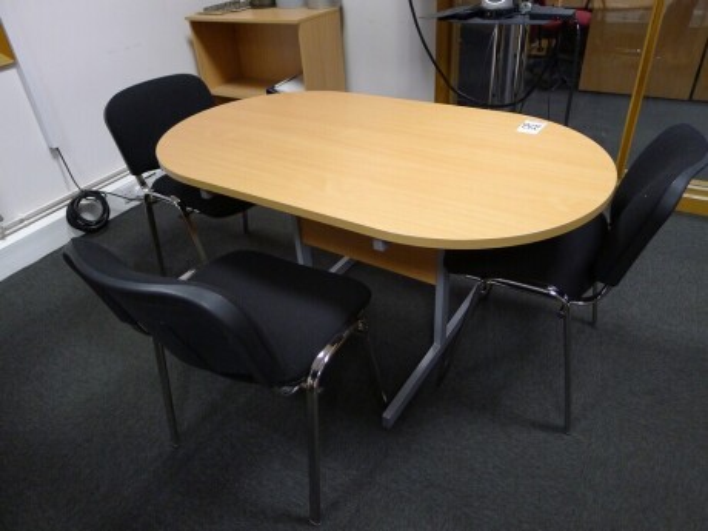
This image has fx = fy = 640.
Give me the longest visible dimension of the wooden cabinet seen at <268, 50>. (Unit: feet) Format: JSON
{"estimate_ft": 2.7}

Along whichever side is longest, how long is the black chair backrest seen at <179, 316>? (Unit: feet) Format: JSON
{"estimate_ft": 1.6}

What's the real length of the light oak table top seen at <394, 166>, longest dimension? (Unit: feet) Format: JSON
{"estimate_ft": 4.1}

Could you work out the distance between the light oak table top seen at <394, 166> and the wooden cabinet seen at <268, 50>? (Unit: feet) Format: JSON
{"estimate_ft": 7.2}

